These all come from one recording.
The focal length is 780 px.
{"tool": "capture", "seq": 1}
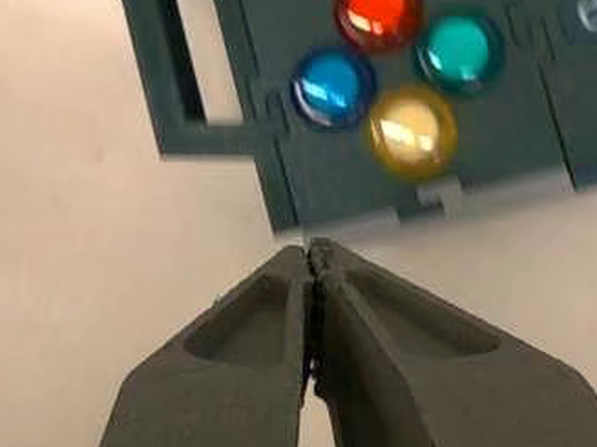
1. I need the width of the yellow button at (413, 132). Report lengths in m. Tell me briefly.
0.032 metres, roughly.
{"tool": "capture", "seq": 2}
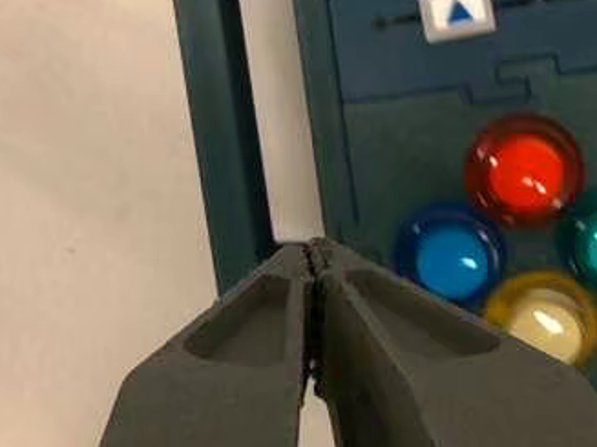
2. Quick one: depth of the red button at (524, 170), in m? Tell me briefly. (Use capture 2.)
Estimated at 0.215 metres.
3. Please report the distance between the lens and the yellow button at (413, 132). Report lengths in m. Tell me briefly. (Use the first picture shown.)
Approximately 0.277 metres.
